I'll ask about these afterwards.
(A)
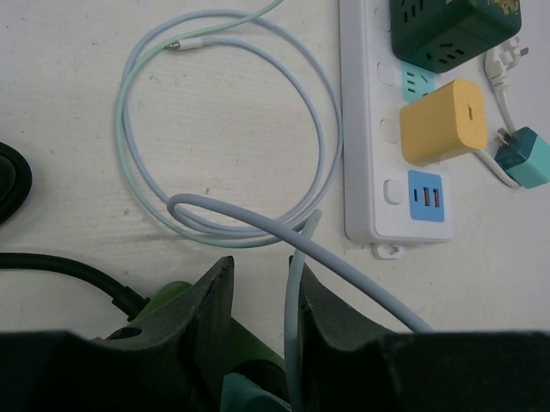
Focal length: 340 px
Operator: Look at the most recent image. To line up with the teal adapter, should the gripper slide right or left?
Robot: right
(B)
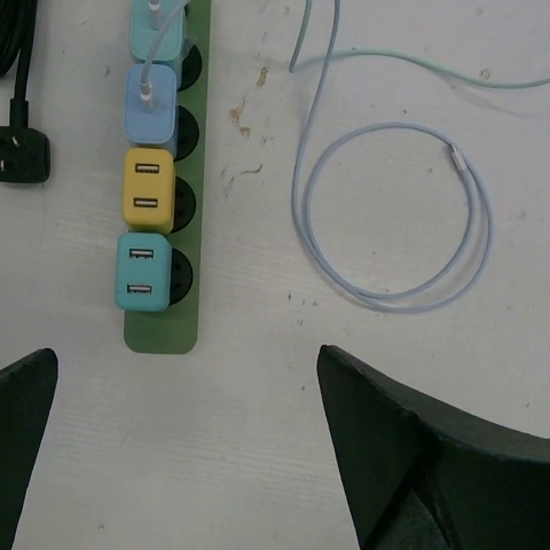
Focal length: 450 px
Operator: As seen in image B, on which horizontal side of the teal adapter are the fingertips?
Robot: right
